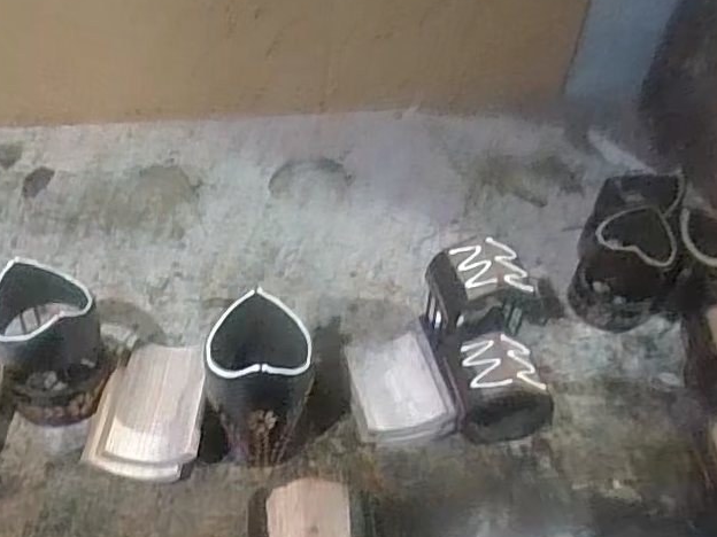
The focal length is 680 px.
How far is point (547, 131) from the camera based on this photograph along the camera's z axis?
3.005 ft

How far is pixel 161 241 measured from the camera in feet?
2.342

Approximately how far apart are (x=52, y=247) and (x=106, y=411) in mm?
252

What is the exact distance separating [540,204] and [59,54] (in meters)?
0.599

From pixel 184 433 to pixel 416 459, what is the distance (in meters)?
0.190

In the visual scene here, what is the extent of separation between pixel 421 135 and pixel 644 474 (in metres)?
0.482

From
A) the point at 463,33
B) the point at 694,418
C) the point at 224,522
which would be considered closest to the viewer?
the point at 224,522

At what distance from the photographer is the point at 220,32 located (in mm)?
820

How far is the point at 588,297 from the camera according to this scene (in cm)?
69.4

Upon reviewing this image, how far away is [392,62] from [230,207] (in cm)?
29.9

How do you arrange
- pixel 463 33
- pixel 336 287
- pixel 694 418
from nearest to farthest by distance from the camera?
pixel 694 418 → pixel 336 287 → pixel 463 33

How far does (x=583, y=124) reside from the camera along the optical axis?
92.5cm

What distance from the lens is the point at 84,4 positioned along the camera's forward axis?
2.507ft

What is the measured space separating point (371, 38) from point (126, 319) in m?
0.477

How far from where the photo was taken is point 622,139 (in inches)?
36.30

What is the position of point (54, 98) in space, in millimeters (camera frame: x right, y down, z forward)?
(-386, -217, 827)

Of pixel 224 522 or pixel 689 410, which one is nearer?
pixel 224 522

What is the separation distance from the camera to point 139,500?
0.499 metres

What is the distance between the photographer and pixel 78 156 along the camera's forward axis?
802 millimetres

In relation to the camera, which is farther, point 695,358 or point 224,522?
point 695,358

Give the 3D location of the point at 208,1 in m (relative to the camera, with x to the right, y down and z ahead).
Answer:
(-0.177, -0.314, 0.790)

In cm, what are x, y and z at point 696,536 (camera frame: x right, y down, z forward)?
(24.7, 19.9, 54.0)

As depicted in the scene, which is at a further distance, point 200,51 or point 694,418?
point 200,51
